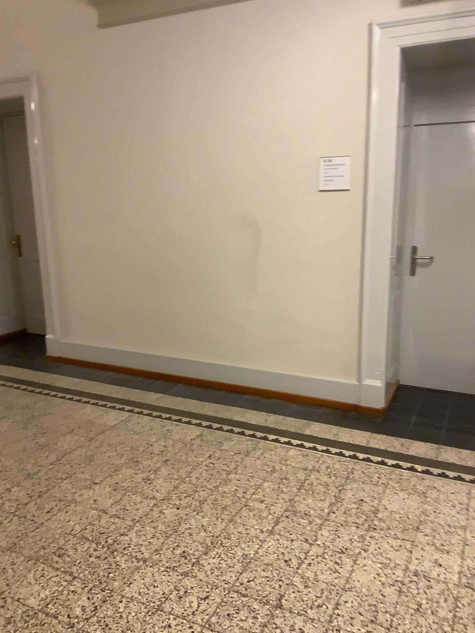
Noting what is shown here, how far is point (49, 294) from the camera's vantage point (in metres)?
4.89

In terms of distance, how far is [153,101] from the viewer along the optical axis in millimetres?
3998

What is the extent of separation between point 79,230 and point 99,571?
310cm

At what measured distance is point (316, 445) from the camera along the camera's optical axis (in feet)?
10.6

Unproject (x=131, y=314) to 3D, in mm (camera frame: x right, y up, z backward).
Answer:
(-903, -39, -4512)

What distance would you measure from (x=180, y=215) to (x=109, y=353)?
56.4 inches

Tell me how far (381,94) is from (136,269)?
230 cm

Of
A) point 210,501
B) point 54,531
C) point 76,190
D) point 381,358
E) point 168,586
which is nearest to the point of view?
point 168,586

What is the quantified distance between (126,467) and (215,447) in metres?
0.55

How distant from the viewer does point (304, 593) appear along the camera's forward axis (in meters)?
2.04

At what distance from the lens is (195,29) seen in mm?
3734

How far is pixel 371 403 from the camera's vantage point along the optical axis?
363 centimetres

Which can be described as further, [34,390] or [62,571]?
[34,390]

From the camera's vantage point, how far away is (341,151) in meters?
3.44

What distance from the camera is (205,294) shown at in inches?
163

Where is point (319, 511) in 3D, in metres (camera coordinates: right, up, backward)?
(0.40, -0.98, -2.55)

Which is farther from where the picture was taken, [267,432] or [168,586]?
[267,432]

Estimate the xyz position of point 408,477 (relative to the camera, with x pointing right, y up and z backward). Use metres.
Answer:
(0.93, -0.91, -2.85)

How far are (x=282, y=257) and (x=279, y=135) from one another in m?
0.83

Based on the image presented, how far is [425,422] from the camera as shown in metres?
3.48

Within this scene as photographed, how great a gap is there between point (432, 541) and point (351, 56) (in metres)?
2.78

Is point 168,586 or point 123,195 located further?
point 123,195

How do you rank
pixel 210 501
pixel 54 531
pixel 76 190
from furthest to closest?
pixel 76 190, pixel 210 501, pixel 54 531
